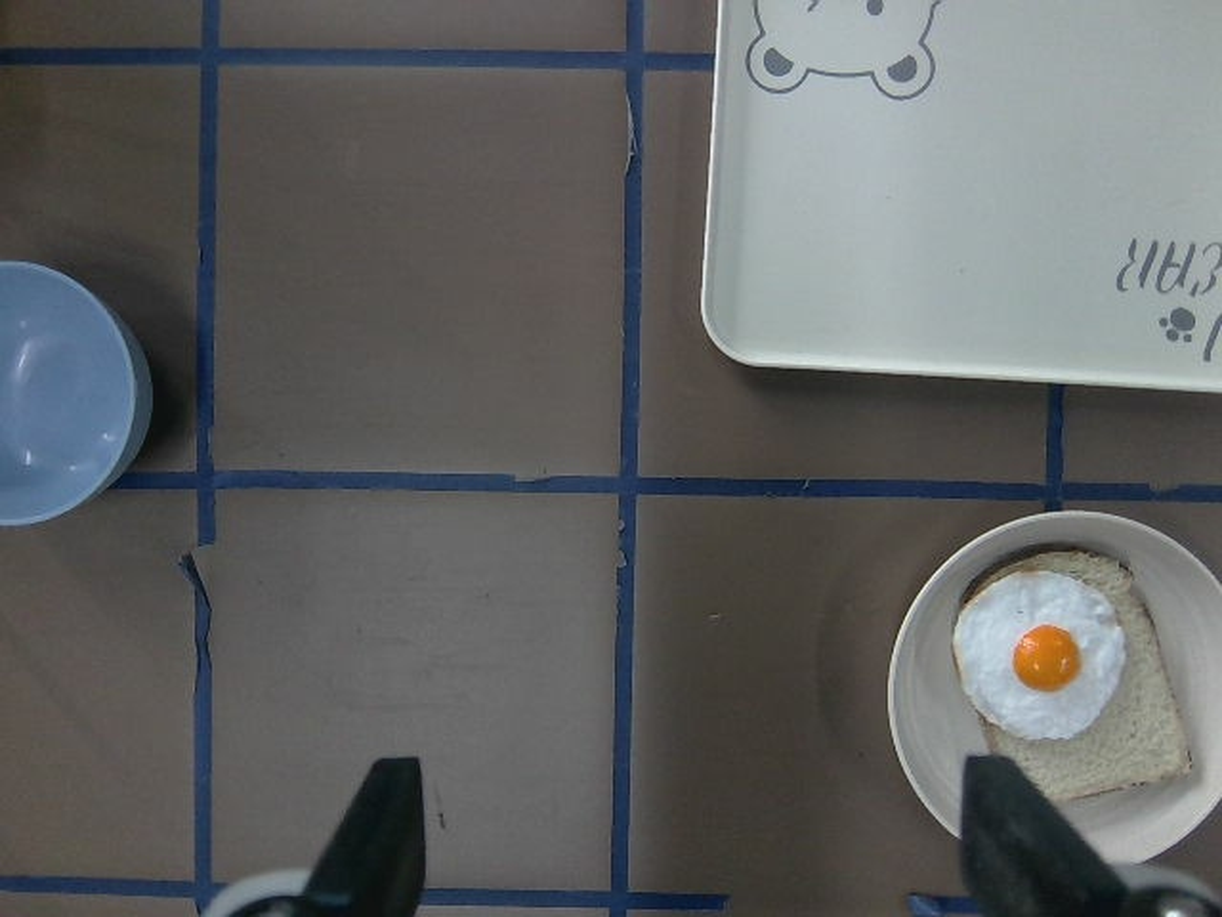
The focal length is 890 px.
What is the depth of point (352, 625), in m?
0.51
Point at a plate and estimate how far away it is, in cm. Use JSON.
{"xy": [1131, 826], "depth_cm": 48.7}
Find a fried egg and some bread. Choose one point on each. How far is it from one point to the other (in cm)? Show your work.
Fried egg: at (1037, 635), depth ~ 47.3 cm
Bread: at (1135, 744), depth ~ 48.3 cm
Gap across the image ~ 8.5 cm
Depth gap = 48.3 - 47.3 = 1.0 cm
Total distance = sqrt(gap across the image**2 + depth gap**2) = sqrt(8.5**2 + 1.0**2) = 8.6 cm
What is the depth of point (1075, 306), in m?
0.50
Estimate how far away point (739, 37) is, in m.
0.49
